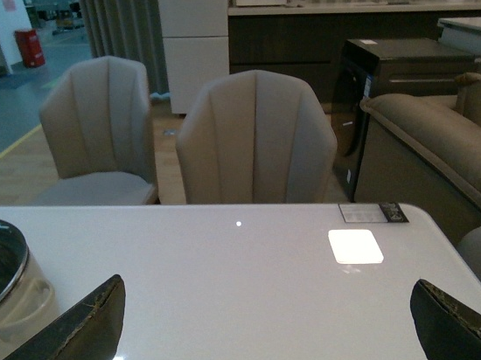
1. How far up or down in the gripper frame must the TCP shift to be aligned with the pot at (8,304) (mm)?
down: 204
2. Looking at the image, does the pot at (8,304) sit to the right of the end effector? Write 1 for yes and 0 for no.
0
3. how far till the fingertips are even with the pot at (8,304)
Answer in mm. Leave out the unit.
196
